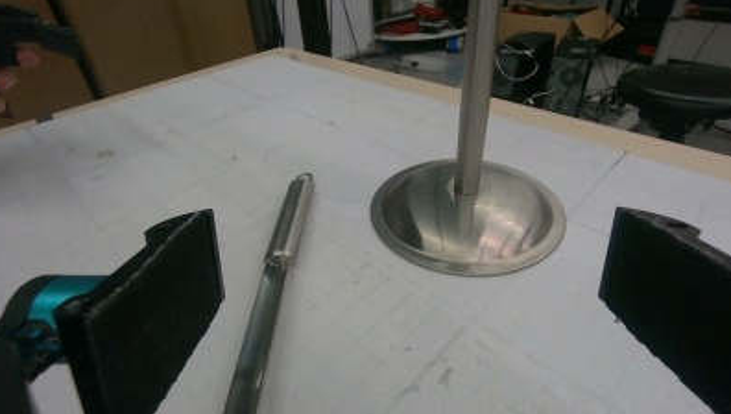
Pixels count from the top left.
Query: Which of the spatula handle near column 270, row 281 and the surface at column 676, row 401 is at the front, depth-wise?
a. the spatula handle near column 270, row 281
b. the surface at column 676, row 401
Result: b
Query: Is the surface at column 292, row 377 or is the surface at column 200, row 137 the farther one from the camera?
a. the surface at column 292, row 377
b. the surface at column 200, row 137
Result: b
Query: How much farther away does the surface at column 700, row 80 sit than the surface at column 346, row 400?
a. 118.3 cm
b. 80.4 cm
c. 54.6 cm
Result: b
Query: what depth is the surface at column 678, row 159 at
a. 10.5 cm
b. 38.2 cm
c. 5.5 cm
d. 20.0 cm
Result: b
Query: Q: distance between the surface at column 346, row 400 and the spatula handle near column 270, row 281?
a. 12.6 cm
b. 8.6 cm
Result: b
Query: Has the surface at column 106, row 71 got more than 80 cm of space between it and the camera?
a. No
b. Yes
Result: b
